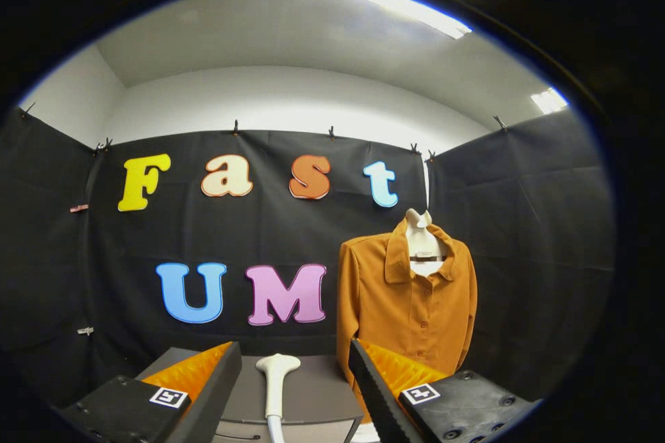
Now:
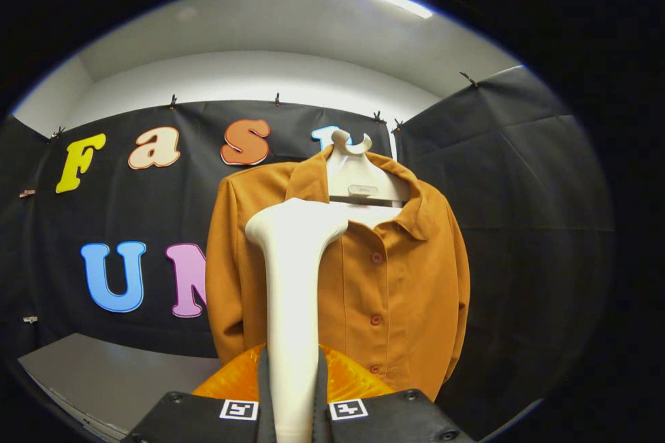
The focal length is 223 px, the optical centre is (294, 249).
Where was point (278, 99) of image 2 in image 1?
[332, 132]
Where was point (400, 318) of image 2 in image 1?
[435, 324]
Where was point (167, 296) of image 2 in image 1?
[244, 308]
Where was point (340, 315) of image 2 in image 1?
[406, 323]
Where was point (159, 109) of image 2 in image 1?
[223, 133]
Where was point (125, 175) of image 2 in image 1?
[199, 201]
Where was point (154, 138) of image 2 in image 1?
[224, 166]
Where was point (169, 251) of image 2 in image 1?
[248, 272]
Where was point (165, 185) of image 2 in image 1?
[240, 213]
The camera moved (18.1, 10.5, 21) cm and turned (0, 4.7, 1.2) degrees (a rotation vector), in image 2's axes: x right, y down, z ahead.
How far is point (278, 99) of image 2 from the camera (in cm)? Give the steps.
Same point in image 1: (332, 132)
Lens distortion: too large to triangulate
Depth ≈ 84.7 cm
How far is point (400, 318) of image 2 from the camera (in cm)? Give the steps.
Same point in image 1: (435, 324)
Lens distortion: too large to triangulate
Depth ≈ 28.1 cm
